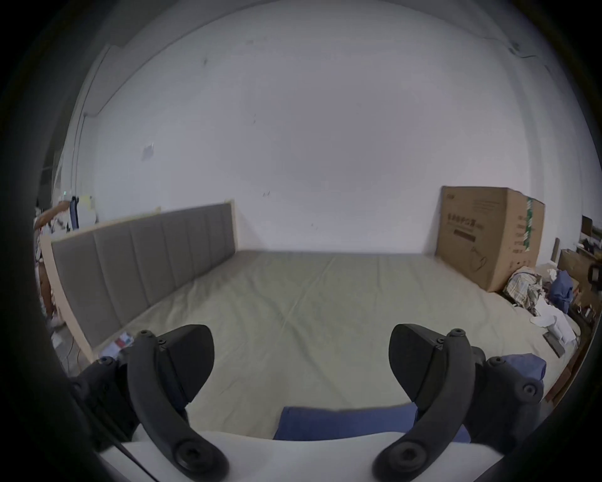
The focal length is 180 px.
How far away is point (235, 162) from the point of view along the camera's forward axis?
3.816ft

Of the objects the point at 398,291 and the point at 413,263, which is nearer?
the point at 398,291

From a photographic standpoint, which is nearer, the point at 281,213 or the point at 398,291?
the point at 398,291

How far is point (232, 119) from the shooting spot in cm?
107.6

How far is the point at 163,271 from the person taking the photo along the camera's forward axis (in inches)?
24.05

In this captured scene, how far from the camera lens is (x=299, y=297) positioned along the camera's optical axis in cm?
65.9

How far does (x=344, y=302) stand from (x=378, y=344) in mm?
229

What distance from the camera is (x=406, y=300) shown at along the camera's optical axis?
0.582 m

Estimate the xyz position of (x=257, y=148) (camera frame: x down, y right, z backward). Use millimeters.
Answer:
(-650, -307, -1114)

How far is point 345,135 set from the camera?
0.995m

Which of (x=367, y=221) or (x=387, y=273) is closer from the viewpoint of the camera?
(x=387, y=273)

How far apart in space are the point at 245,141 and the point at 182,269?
959 mm

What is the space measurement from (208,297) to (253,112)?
123.3 cm

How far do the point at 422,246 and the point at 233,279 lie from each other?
1.251 metres

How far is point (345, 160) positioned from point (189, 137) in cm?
130.4

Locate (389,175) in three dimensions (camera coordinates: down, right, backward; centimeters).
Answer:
(-43.3, 57.3, -101.8)

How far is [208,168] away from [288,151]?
0.656 m

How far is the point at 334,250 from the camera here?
1.210 metres

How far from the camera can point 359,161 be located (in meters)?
1.030

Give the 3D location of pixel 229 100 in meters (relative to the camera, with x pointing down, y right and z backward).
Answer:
(-1.109, -0.566, -1.031)

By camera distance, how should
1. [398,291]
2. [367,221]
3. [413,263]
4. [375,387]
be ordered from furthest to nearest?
[367,221] → [413,263] → [398,291] → [375,387]

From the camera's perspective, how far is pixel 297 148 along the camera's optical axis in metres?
1.075

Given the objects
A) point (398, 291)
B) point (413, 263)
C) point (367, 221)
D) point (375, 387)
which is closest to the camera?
point (375, 387)
